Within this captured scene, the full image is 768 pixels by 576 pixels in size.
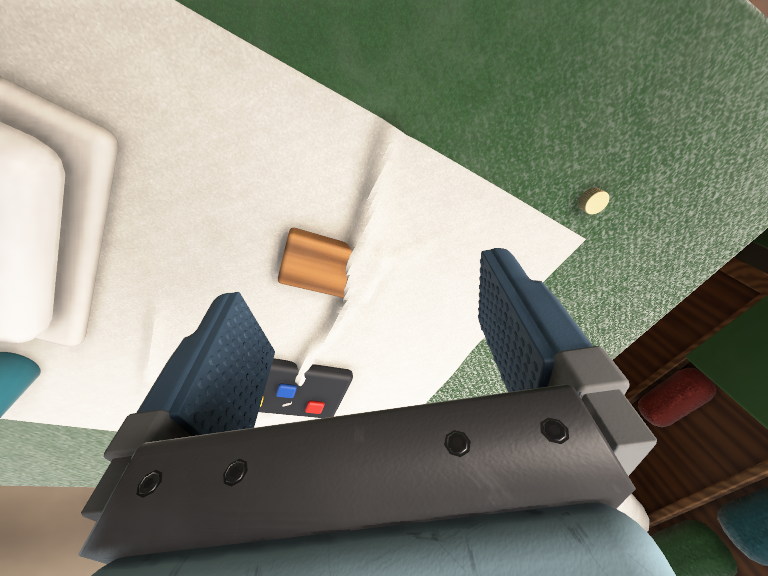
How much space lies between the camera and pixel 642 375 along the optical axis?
137.8cm

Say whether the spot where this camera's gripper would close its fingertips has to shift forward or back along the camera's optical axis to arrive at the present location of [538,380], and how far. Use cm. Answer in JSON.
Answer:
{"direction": "back", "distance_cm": 5.0}

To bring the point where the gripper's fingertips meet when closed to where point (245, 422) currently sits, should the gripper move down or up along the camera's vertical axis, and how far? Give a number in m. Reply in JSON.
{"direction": "down", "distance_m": 0.041}

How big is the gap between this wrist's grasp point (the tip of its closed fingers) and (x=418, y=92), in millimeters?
288

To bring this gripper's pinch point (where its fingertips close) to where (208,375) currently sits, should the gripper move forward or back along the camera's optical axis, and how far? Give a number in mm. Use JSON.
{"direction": "back", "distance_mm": 36}

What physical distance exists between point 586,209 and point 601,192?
0.99 inches

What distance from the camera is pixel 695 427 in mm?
1177

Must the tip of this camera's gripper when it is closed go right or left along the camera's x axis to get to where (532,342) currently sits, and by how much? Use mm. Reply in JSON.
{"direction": "right", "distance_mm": 46}

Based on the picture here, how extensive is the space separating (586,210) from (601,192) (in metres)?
0.03

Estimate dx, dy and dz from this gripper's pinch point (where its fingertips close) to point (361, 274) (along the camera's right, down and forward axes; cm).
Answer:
(-2.3, -2.6, 28.8)

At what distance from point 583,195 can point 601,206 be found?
0.03 metres

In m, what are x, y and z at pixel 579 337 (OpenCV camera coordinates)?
(0.050, 0.013, 0.079)

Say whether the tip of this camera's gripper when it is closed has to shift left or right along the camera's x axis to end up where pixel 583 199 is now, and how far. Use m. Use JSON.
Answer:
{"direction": "right", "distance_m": 0.273}

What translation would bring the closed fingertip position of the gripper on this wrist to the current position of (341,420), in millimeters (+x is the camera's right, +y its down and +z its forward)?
(-2, 20, -66)

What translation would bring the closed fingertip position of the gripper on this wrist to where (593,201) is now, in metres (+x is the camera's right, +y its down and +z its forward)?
(0.282, -0.121, 0.275)

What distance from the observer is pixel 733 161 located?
0.41m

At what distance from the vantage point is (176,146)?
324mm

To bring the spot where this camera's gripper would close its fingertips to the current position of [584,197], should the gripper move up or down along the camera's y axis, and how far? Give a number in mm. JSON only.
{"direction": "up", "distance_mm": 128}

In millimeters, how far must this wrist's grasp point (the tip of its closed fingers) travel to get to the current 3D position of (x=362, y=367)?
470

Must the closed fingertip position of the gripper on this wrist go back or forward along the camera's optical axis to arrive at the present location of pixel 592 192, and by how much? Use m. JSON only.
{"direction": "forward", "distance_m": 0.273}
